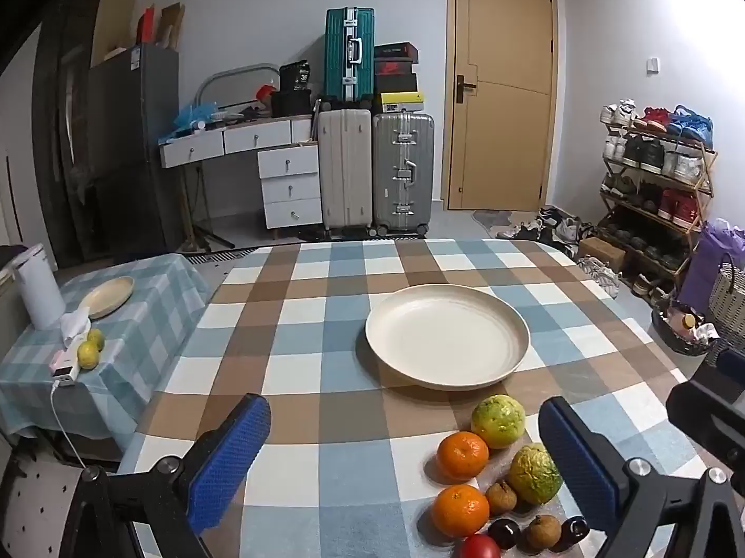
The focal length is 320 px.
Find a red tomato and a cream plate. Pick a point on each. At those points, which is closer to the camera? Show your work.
Red tomato: at (478, 553), depth ≈ 16.5 cm
Cream plate: at (454, 337), depth ≈ 39.9 cm
Compare the depths: 16.5 < 39.9
Closer: red tomato
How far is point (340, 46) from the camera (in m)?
1.306
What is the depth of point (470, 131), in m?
2.093
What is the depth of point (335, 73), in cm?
139.2
